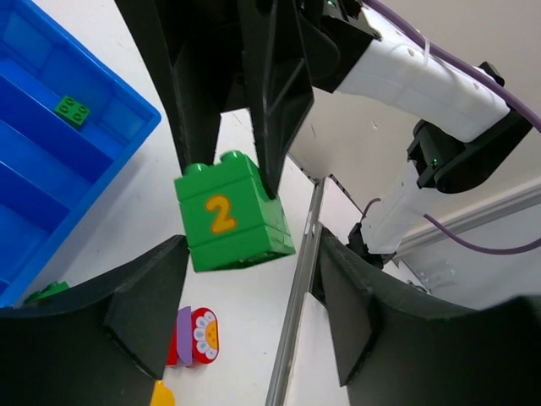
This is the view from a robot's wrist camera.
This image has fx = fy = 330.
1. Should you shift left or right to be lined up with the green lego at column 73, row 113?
The answer is left.
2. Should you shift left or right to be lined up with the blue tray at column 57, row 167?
The answer is left.
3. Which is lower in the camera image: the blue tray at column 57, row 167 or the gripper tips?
The gripper tips are lower in the camera image.
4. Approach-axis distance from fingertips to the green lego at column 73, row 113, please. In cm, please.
The green lego at column 73, row 113 is 25.9 centimeters ahead.
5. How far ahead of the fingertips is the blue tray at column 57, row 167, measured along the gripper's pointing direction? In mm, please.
191 millimeters more.
